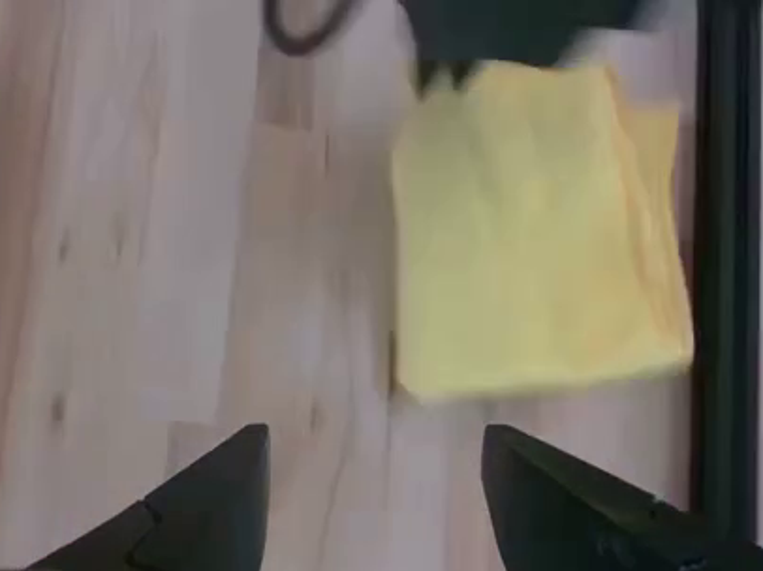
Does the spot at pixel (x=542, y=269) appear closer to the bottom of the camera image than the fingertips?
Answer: no
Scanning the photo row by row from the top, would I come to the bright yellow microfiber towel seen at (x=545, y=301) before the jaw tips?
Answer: yes
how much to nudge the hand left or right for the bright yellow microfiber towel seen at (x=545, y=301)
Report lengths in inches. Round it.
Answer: 3 inches to the right
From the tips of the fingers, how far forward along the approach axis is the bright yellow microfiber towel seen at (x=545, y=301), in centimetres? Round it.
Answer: about 15 centimetres
